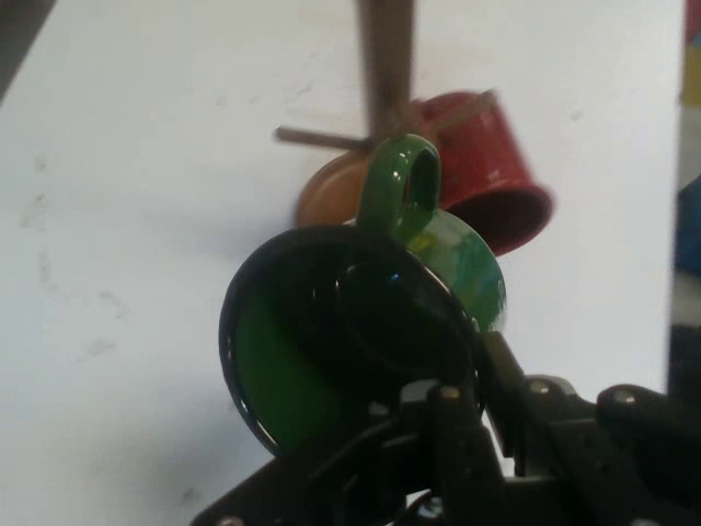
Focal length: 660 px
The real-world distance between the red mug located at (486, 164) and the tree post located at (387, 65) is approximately 119 mm.
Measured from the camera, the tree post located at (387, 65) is 337 mm away.
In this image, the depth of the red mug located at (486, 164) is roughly 427 mm.
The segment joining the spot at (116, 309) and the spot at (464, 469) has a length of 465 mm.
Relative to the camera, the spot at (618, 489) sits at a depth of 99 mm.
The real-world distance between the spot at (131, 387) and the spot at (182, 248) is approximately 117 mm.
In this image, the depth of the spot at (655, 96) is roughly 587 mm.
